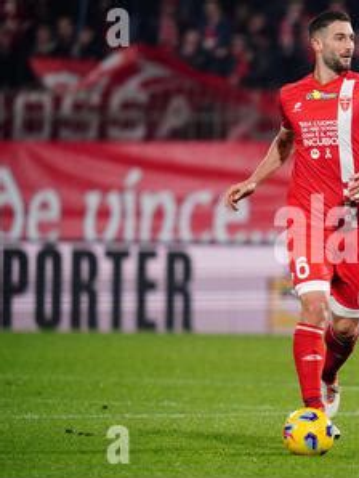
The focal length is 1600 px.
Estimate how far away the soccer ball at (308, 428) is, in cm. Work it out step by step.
Endpoints: (282, 432), (334, 432)
Real size ≈ 27.6 cm
Size in pixels = 334 − 282 = 52 px
Depth = focal length × real size ÷ size in pixels = 1600 × 27.6 ÷ 52 = 849.2 cm
